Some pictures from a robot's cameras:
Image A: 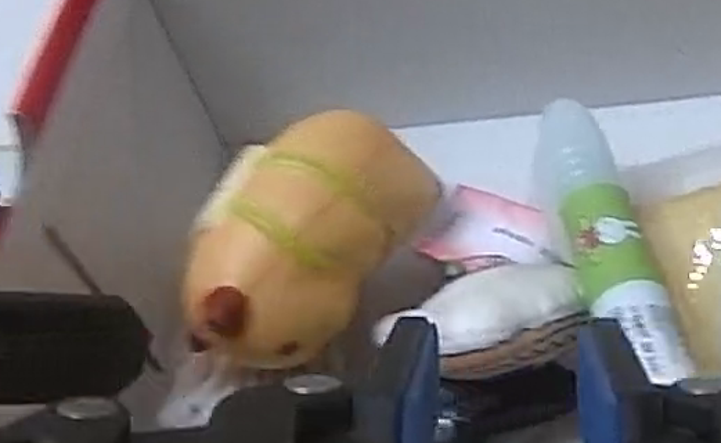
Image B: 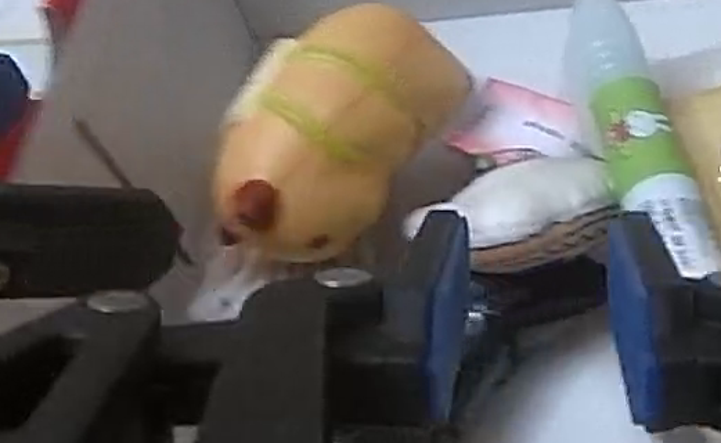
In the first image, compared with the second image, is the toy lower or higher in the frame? lower
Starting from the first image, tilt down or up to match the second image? down
